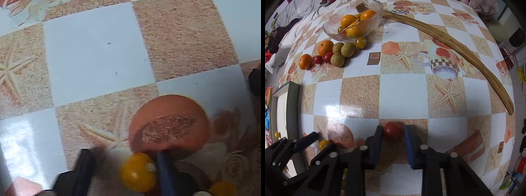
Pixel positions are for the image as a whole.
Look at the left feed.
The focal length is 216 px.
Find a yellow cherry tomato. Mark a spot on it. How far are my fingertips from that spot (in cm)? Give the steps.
Where the fingertips would meet: pixel (124, 156), depth ≈ 13.1 cm
Yellow cherry tomato: pixel (138, 172), depth ≈ 11.0 cm
Forward = object depth - fingertip depth = 11.0 - 13.1 = -2.1 cm
Right of the fingertips ≈ 0.7 cm
Down from the fingertips ≈ 0.4 cm
Straight-line distance = sqrt(forward^2 + right^2 + down^2) = sqrt((-2.1)^2 + 0.7^2 + 0.4^2) = 2.2 cm
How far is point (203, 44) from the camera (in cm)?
14.1
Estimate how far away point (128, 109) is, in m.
0.132
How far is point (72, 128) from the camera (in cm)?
12.8
